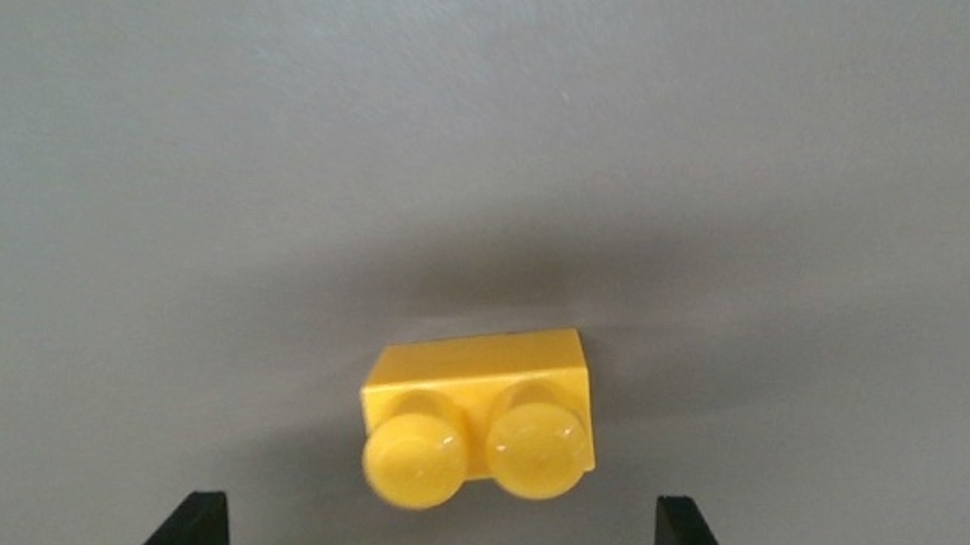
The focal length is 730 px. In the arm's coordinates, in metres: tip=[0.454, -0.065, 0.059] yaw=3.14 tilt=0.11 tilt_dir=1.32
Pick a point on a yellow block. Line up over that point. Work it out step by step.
Yellow block: pixel (478, 407)
Where the gripper would land: (452, 463)
Gap right in the picture ≈ 0.007 m
Gap up in the picture ≈ 0.010 m
Picture right, in the arm's axes = (cos(yaw), sin(yaw)) = (cos(3.14), sin(3.14)) = (-1.000, 0.002)
Picture up, in the arm's axes = (-sin(yaw), cos(yaw)) = (-0.002, -1.000)
Move = gap right · picture right + gap up · picture up = 0.007 · (-1.000, 0.002) + 0.010 · (-0.002, -1.000) = (-0.007, -0.010) m
Target = tip + move = (0.454, -0.065) + (-0.007, -0.010) = (0.447, -0.075) m
Length of the move = √((-0.007)² + (-0.010)²) = 0.012 m
Already lined up (within 0.02 m)? 0.012 < 0.02, so yes
